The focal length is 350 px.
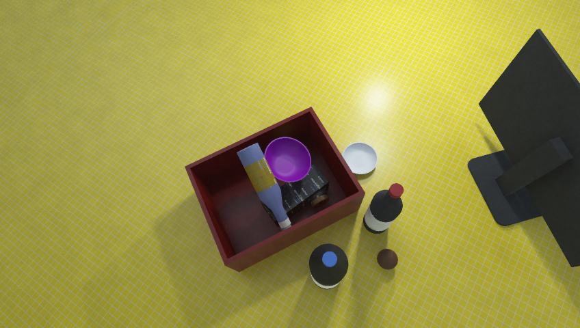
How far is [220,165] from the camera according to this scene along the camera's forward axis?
1.037 m

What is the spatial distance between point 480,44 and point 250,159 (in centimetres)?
97.3

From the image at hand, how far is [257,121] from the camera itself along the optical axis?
1.203 m

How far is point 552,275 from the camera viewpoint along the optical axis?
948mm

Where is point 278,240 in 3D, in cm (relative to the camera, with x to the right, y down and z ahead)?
(-3.1, 19.6, 89.2)

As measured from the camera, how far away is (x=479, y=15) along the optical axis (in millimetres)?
1309

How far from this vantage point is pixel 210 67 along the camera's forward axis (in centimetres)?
130.8

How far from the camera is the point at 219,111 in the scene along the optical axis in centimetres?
123.2

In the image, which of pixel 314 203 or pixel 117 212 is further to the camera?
pixel 117 212

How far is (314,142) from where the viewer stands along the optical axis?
1138 millimetres

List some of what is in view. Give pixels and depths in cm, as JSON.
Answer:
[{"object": "ball", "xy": [387, 259], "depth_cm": 94.3}, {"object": "bowl", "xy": [288, 159], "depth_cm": 100.1}, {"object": "monitor", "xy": [535, 145], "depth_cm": 88.9}]

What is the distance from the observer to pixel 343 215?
3.329 ft

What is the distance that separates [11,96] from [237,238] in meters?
1.063

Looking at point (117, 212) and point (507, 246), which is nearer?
point (507, 246)

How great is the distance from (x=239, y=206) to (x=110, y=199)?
0.430 meters

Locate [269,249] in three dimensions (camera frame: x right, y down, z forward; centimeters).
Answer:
(-5.7, 23.3, 94.1)

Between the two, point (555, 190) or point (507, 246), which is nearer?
point (555, 190)

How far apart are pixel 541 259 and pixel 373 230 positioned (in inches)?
18.39
